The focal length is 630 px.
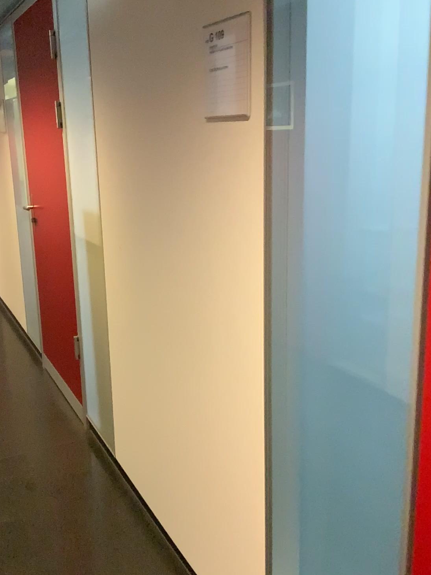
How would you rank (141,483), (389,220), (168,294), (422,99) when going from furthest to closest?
(141,483), (168,294), (389,220), (422,99)

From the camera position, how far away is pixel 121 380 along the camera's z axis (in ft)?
8.39

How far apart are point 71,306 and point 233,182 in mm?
1821

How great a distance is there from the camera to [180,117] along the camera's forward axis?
5.64ft

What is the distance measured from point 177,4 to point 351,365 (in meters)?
1.04

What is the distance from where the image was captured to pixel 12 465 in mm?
2824

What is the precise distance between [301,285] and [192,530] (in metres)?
1.01

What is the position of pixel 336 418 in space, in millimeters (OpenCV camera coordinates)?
(269, 291, 1419)

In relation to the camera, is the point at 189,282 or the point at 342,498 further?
the point at 189,282

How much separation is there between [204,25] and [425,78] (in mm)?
765

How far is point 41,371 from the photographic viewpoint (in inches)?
156

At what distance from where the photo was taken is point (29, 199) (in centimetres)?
380

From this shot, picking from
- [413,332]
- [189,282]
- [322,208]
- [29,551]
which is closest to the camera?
[413,332]

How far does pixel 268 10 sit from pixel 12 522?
206cm

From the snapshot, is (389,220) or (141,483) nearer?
(389,220)

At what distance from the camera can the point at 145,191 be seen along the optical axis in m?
2.04

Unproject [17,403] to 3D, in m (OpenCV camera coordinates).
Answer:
(-1.10, 0.65, 3.48)

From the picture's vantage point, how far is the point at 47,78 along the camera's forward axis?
3.42 m

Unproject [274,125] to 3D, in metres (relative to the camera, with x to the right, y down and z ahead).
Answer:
(0.13, -0.35, 1.35)

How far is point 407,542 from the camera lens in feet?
3.62

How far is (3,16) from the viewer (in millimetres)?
3977

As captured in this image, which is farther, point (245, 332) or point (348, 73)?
point (245, 332)

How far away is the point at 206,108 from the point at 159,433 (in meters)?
1.16
